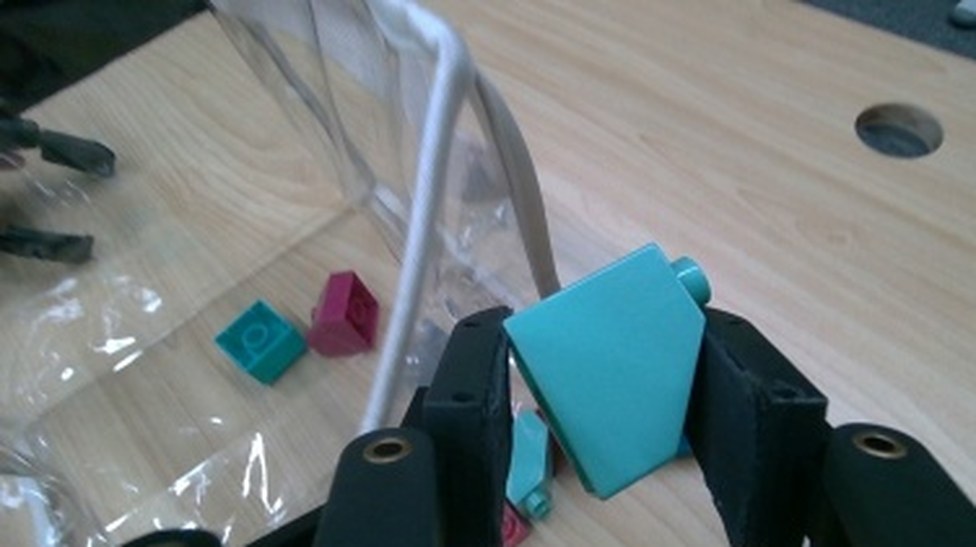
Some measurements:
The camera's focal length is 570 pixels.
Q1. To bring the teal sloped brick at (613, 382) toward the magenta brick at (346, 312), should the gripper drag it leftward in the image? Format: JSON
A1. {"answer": "yes"}

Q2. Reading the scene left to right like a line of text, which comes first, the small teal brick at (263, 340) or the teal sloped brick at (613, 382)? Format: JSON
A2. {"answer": "the small teal brick"}

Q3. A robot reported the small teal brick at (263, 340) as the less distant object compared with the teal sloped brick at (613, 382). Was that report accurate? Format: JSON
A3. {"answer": "no"}

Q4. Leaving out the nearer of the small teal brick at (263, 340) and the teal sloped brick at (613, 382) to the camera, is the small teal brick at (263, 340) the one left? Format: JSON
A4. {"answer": "yes"}

